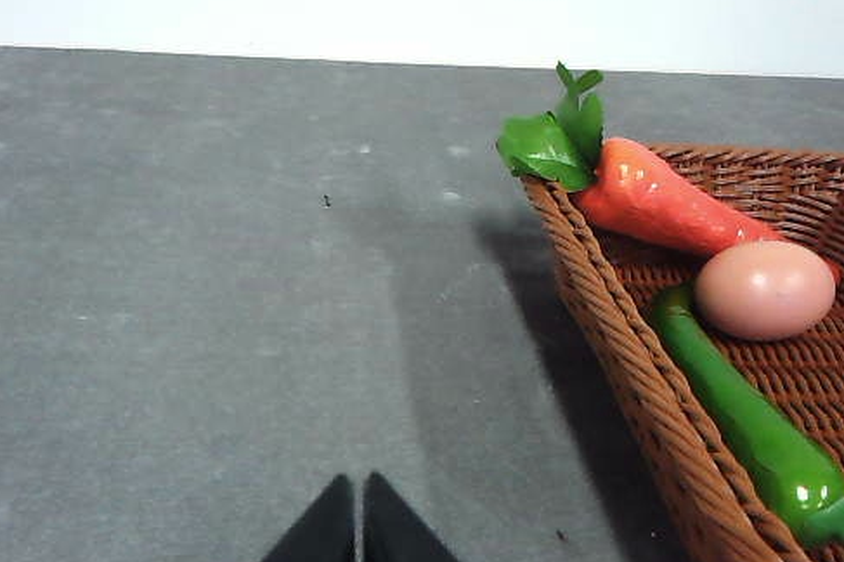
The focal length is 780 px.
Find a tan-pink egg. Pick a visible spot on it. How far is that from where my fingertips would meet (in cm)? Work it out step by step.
Where the fingertips would meet: at (366, 495), depth ≈ 12.3 cm
Tan-pink egg: at (759, 288), depth ≈ 33.4 cm
Ahead = object depth - fingertip depth = 33.4 - 12.3 = 21.1 cm
Right of the fingertips ≈ 16.8 cm
Down from the fingertips ≈ -3.7 cm
Straight-line distance = sqrt(ahead^2 + right^2 + down^2) = sqrt(21.1^2 + 16.8^2 + (-3.7)^2) = 27.2 cm
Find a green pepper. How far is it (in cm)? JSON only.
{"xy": [803, 486], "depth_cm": 24.2}
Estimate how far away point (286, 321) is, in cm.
37.0
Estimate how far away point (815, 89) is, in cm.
73.9
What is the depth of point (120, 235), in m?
0.428
